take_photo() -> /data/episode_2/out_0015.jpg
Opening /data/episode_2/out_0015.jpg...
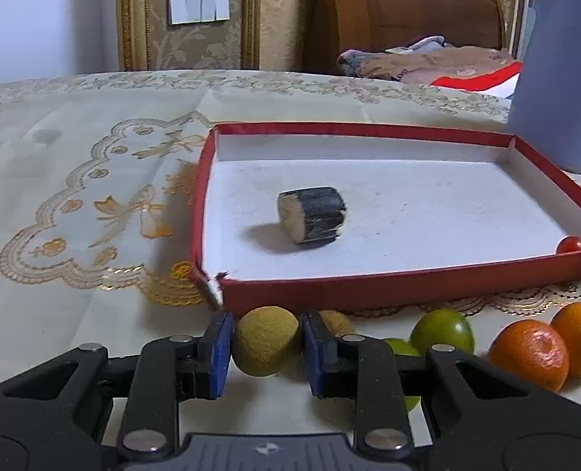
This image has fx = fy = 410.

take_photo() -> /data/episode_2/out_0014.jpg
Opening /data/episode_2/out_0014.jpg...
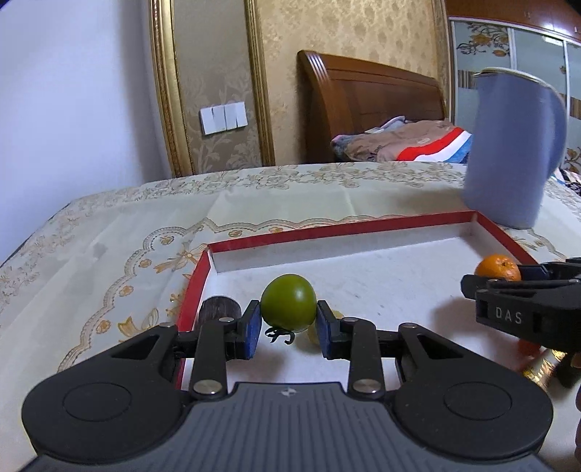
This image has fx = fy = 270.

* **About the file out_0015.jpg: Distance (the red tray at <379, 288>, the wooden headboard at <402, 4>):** 1.517 m.
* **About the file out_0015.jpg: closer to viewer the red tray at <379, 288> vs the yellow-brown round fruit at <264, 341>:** The yellow-brown round fruit.
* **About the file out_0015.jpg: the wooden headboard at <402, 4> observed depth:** 1.356 m.
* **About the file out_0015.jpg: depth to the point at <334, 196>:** 0.255 m.
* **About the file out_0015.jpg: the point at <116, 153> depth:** 0.363 m.
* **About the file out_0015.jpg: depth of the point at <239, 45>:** 1.028 m.
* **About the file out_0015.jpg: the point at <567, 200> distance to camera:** 0.317 m.
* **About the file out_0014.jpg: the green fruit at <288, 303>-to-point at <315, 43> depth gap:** 0.892 m.
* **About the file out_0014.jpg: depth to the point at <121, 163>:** 0.737 m.
